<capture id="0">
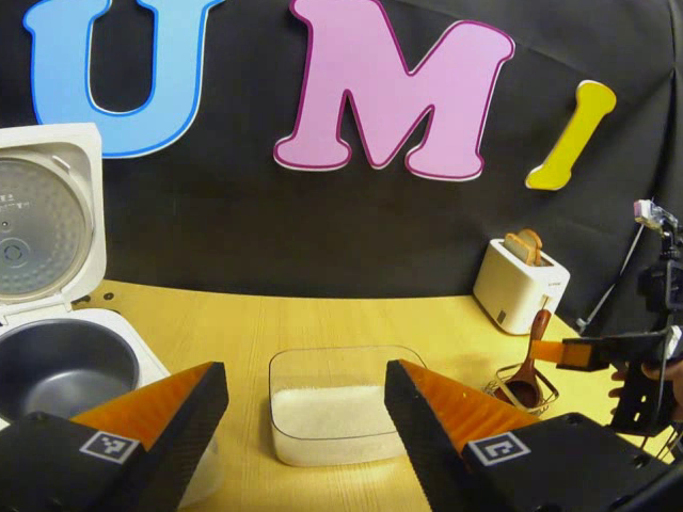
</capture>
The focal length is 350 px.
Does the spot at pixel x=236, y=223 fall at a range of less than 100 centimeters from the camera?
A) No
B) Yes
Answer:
B
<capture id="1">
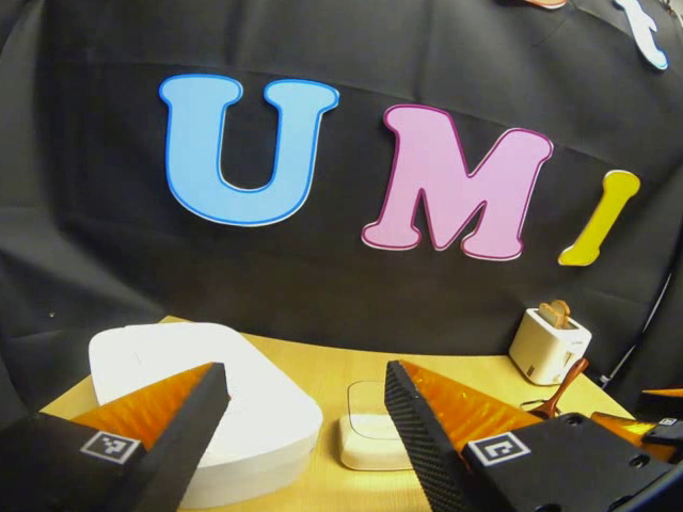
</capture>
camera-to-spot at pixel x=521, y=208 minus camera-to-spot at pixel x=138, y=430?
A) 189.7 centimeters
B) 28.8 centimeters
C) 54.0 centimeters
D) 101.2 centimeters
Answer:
C
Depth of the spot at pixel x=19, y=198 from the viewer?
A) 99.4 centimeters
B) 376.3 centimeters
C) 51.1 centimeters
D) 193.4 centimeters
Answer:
C
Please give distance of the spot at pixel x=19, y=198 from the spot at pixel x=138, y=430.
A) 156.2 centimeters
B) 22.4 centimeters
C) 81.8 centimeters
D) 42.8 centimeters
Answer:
C
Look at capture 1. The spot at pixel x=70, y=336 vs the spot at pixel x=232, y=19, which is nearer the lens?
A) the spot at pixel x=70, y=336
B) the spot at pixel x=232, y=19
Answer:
B
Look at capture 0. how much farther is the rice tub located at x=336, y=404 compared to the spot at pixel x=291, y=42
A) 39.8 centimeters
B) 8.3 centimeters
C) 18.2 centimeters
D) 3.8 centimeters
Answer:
B
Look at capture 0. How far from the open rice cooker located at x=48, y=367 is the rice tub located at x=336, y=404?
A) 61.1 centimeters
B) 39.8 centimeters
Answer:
B
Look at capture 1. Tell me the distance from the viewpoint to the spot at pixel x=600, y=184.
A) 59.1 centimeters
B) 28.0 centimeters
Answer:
A
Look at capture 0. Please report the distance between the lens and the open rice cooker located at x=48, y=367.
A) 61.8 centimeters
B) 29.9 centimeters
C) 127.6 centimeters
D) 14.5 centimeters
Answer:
B
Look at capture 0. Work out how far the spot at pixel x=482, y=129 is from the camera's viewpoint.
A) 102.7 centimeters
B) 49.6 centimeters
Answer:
B
